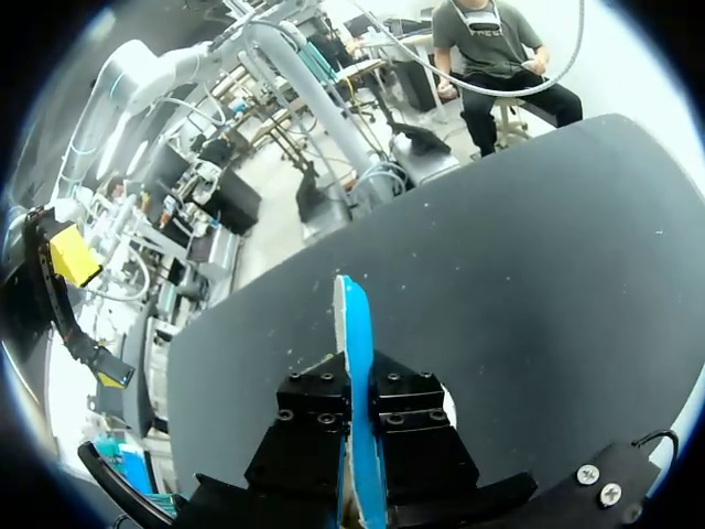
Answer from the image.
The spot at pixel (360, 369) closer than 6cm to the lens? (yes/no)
No
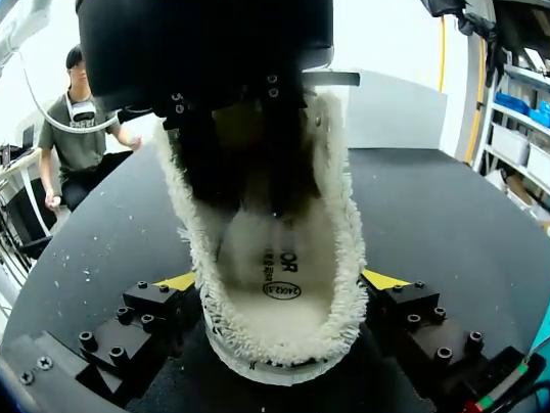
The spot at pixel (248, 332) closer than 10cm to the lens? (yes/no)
Yes
